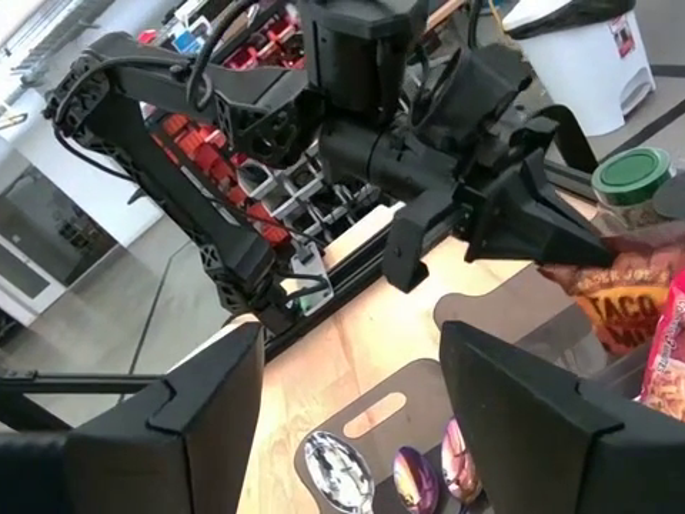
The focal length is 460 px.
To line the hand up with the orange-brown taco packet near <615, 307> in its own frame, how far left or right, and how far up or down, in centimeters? 17.7cm to the right, then 6.9cm down
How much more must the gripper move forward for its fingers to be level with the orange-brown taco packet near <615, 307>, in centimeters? about 15.5cm
